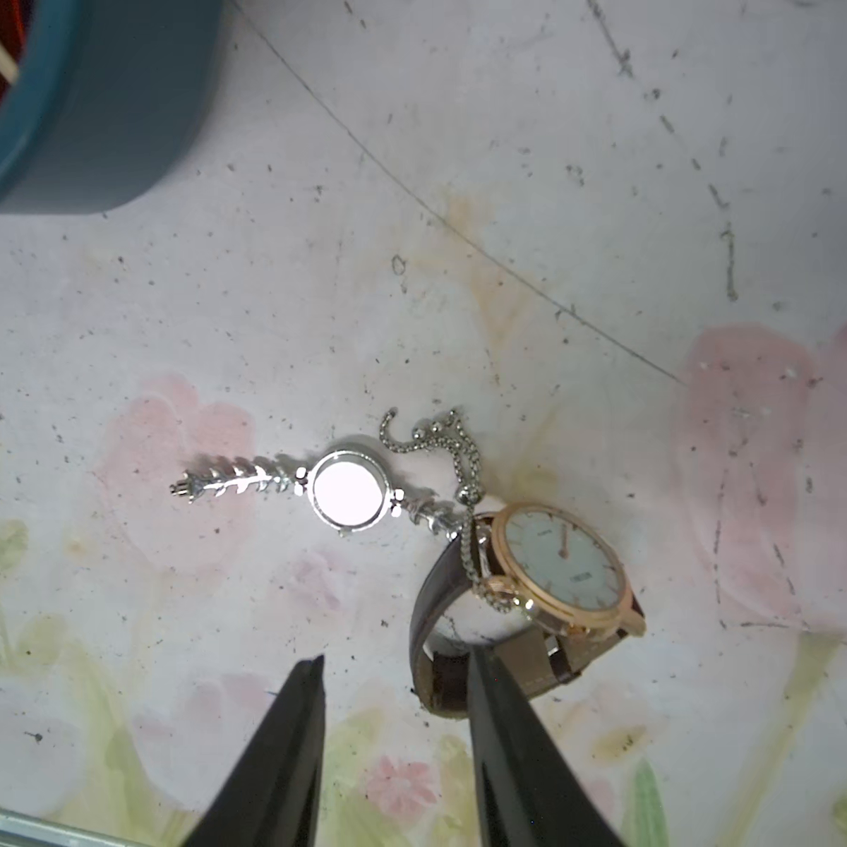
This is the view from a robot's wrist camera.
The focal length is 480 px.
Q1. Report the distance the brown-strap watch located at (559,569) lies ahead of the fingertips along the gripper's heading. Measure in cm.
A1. 3.5 centimeters or so.

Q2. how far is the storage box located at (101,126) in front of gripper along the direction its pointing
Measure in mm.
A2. 39 millimeters in the pointing direction.

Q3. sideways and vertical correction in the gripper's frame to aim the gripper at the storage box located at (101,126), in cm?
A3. The gripper should go 5.6 centimeters to the left and 9.3 centimeters up.

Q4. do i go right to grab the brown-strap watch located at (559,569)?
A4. Yes

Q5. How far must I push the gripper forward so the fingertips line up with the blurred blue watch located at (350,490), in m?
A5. Approx. 0.059 meters.

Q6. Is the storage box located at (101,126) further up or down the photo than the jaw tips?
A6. In the photo, the storage box located at (101,126) appears further up.

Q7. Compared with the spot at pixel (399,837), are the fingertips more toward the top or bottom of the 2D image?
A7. The fingertips are nearer the top of the 2D image than the spot at pixel (399,837).

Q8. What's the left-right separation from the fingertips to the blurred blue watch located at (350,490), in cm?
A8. Just about 1.4 centimeters to the left.

